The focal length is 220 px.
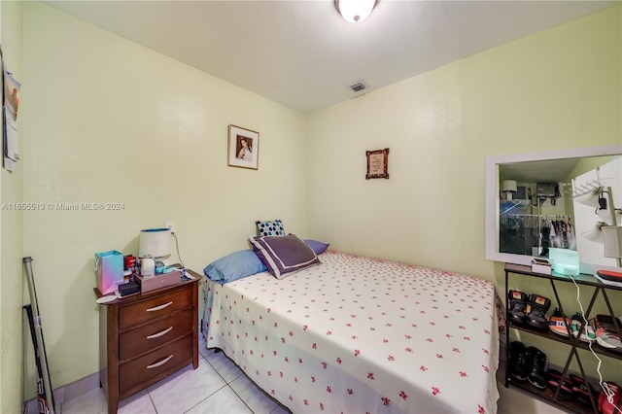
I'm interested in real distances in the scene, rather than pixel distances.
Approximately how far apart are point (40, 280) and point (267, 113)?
7.79ft

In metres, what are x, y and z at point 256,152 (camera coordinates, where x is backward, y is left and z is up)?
(-2.52, 0.64, 0.64)

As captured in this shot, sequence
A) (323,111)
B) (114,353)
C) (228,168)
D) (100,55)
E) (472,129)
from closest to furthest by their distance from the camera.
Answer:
(114,353) < (100,55) < (472,129) < (228,168) < (323,111)

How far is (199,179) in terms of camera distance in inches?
81.5

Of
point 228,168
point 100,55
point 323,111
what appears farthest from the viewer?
point 323,111

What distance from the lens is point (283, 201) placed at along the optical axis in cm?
286

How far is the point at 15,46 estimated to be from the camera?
3.75 ft

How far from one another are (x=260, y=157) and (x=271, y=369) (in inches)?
81.2

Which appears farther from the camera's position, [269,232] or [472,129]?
[269,232]

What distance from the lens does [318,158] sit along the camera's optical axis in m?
3.06

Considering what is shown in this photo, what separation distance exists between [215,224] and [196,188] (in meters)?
0.40

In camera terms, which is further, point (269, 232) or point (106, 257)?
point (269, 232)

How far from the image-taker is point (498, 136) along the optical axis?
1794 millimetres

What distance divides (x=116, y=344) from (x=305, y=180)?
2477mm

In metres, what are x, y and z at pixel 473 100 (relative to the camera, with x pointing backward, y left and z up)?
(-1.90, -1.43, 0.93)

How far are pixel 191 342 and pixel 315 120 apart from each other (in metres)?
2.85

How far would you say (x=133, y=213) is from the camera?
1.70m

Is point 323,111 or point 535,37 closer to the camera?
point 535,37

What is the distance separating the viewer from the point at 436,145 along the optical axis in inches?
82.0

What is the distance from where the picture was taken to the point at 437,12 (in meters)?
1.45

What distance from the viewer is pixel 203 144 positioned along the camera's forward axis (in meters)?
2.09

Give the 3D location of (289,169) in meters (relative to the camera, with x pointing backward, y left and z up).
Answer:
(-2.93, 0.30, 0.51)

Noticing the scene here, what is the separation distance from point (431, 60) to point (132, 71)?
8.24 ft
